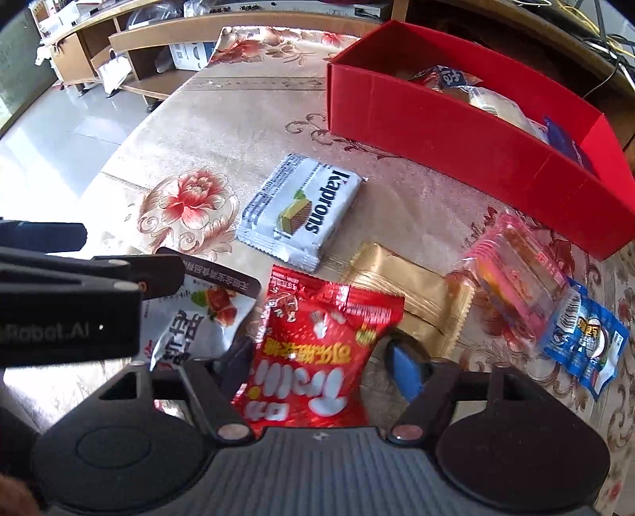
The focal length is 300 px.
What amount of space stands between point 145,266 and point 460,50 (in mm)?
363

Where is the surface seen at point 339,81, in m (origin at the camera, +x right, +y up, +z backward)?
(0.013, 0.140, -0.180)

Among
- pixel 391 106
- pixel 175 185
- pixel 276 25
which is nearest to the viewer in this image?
pixel 391 106

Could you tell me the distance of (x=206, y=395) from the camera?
0.230 ft

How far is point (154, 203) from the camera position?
19.9 centimetres

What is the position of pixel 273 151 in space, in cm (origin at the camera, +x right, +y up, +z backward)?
(-3.8, 9.9, -22.0)

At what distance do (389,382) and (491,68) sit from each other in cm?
34.3

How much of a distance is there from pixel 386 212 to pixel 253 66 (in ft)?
0.883

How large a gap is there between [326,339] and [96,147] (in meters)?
1.108

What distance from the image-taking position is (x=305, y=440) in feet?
0.179

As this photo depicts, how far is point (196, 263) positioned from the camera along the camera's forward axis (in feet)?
0.523

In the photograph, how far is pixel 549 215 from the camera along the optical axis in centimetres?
18.1

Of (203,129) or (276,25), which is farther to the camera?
(276,25)

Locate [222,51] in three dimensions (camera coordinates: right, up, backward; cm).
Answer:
(-15.2, 34.6, -34.1)

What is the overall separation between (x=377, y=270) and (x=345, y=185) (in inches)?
2.32

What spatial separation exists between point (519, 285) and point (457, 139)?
10.8 centimetres

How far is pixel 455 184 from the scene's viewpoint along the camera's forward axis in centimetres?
20.8

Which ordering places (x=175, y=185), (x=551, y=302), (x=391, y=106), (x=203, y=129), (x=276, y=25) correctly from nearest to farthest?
(x=551, y=302), (x=391, y=106), (x=175, y=185), (x=203, y=129), (x=276, y=25)

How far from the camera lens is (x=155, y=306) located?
147 millimetres

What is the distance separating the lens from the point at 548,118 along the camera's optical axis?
8.34 inches

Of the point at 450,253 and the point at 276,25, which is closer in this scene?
the point at 450,253

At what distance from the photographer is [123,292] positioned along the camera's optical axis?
77 millimetres

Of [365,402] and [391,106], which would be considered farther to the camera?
[391,106]
